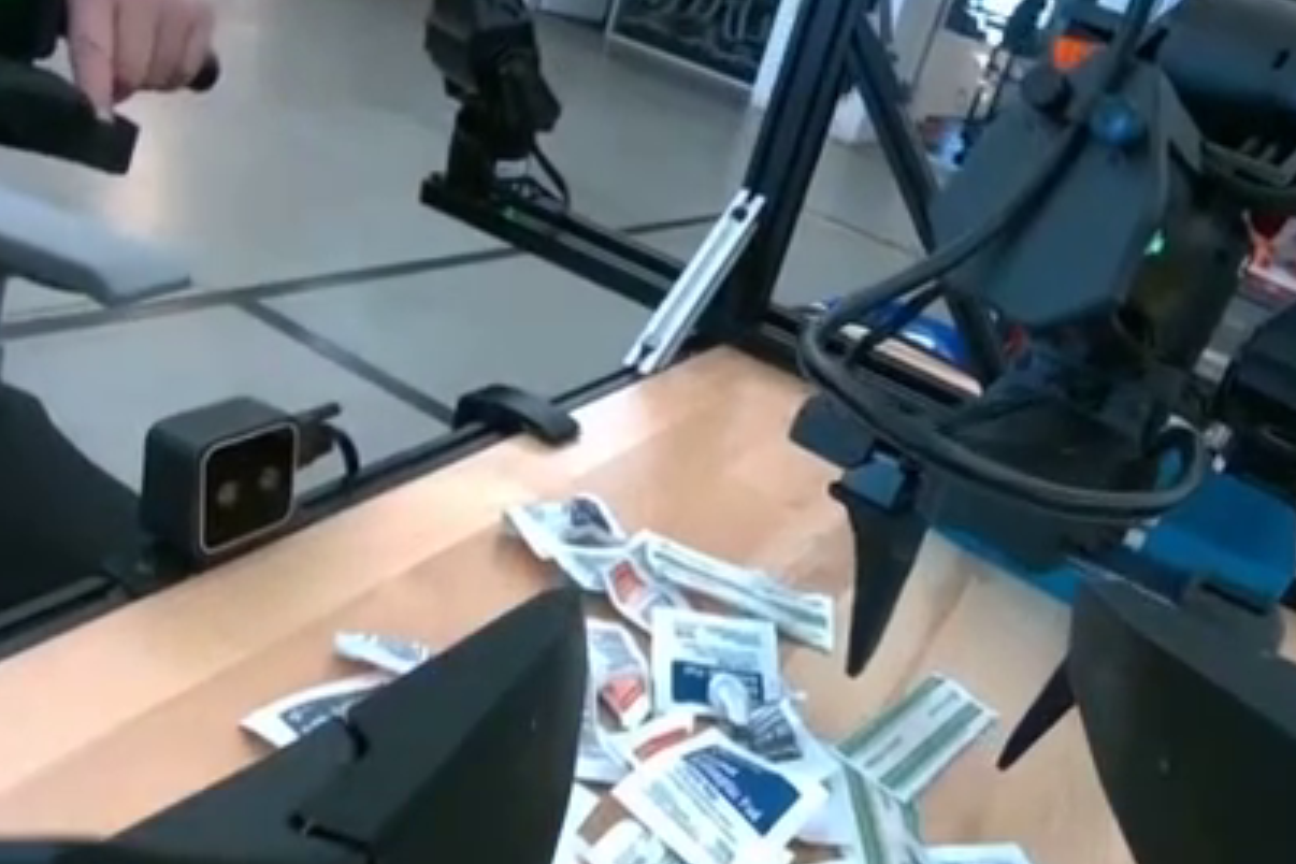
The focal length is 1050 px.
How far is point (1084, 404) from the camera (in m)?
0.349
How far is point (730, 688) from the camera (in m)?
0.391
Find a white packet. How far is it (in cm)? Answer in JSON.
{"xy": [723, 807], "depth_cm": 33.5}
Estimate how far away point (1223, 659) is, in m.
0.084
